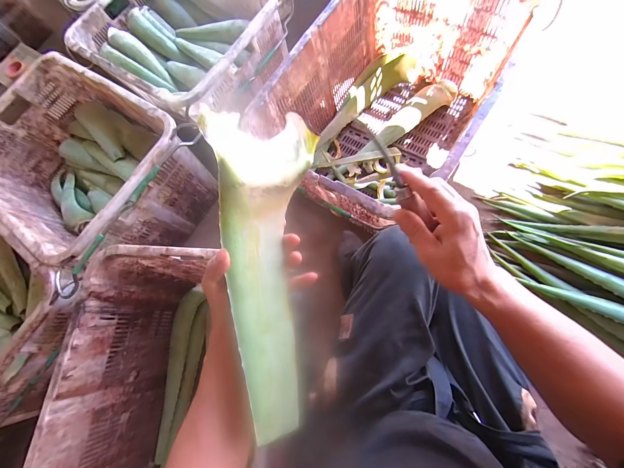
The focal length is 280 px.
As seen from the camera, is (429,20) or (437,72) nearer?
(429,20)

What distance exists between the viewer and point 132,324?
75.2 centimetres

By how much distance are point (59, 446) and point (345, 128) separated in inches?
44.89

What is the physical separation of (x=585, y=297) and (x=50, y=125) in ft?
5.976

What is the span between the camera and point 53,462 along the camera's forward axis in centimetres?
56.6

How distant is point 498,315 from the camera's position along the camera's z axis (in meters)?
0.258

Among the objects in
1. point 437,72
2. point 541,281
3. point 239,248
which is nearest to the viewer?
point 239,248

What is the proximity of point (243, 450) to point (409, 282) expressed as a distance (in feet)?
0.943

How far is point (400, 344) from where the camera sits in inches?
15.97

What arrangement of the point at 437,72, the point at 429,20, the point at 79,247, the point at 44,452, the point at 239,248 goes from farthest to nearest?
the point at 437,72, the point at 429,20, the point at 79,247, the point at 44,452, the point at 239,248

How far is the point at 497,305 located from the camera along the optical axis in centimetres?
25.4

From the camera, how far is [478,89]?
958 mm

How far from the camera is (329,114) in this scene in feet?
3.257

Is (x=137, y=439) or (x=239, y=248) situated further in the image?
(x=137, y=439)

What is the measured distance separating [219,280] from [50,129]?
1269mm

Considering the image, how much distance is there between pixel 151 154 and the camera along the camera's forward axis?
2.348 ft

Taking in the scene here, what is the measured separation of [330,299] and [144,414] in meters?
0.626

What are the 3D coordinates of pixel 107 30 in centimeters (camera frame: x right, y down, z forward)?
(-77.5, -77.3, 106.6)

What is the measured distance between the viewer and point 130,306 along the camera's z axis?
74.1 cm

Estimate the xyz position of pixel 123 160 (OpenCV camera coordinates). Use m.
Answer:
(-0.607, -0.238, 0.905)

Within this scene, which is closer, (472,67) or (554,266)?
(554,266)

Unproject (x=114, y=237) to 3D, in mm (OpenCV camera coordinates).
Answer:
(-550, 9, 783)

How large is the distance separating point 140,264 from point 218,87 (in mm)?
543
